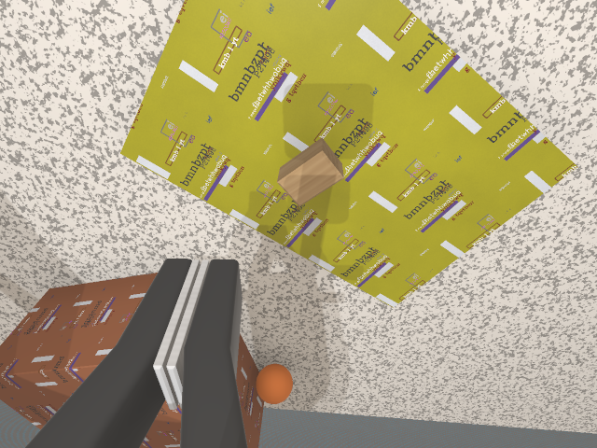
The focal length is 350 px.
Looking through the camera, the block at (311, 173) is about 0.207 m away.
In this image, the depth of the book at (371, 111) is roughly 0.208 m.
Along the camera's viewing axis, the ball at (274, 384) is 0.359 m out.
The camera's distance to the spot at (105, 101) comes out to 0.228 m.
The segment joining the spot at (104, 286) and the block at (311, 173) has a length of 0.232 m.
